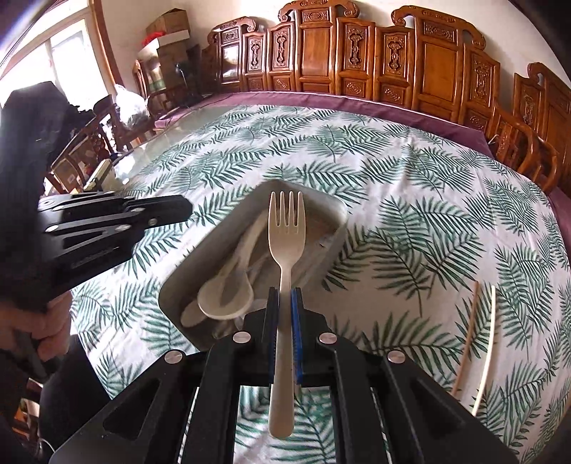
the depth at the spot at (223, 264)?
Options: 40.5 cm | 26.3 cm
26.3 cm
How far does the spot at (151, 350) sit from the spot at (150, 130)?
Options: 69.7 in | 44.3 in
69.7 in
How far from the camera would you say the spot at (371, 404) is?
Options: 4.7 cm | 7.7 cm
4.7 cm
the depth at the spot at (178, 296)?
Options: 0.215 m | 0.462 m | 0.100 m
0.215 m
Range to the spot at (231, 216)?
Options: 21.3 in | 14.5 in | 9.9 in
9.9 in
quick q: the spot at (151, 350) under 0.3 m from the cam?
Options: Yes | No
Yes
